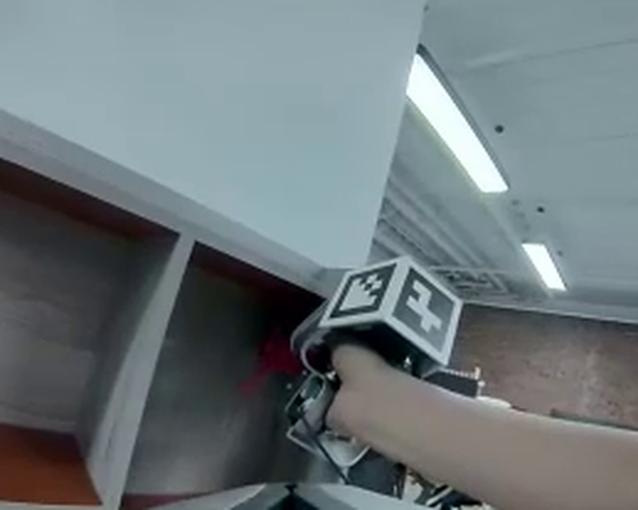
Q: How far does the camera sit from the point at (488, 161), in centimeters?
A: I'd say 204.9 centimeters.
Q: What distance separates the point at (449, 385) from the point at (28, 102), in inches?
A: Straight line: 103.3 inches.
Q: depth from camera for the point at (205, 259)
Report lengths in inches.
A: Roughly 12.9 inches from the viewpoint.
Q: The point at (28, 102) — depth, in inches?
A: Roughly 10.8 inches.
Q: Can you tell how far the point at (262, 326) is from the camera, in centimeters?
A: It's roughly 45.9 centimeters from the lens.
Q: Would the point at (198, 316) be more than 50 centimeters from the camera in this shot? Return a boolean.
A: false
